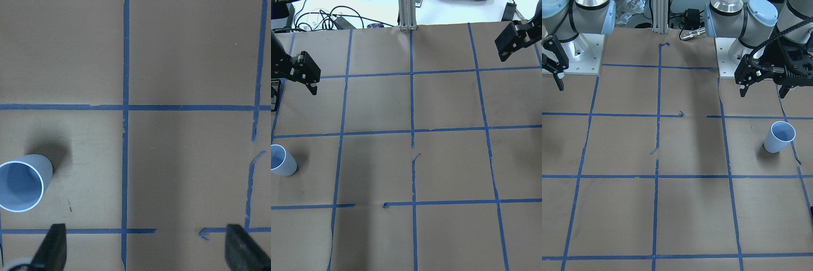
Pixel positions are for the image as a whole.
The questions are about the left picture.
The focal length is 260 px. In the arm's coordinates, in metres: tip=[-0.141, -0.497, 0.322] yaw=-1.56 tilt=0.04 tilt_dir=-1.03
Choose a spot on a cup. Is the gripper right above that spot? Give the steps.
Cup: at (16, 187)
Going straight down, the gripper lands at: (126, 150)
Offset right in the image ≈ -0.188 m
Offset up in the image ≈ -0.051 m
Image right, in the arm's axes = (cos(yaw), sin(yaw)) = (cos(-1.56), sin(-1.56)) = (0.011, -1.000)
Image up, in the arm's axes = (-sin(yaw), cos(yaw)) = (1.000, 0.011)
Move = offset right · image right + offset up · image up = -0.188 · (0.011, -1.000) + (-0.051) · (1.000, 0.011) = (-0.053, 0.187) m
Goal = tip + move = (-0.141, -0.497) + (-0.053, 0.187) = (-0.194, -0.310) m
Length of the move = √((-0.053)² + 0.187²) = 0.194 m
Lined up (within 0.02 m)? 0.194 ≥ 0.02, so no
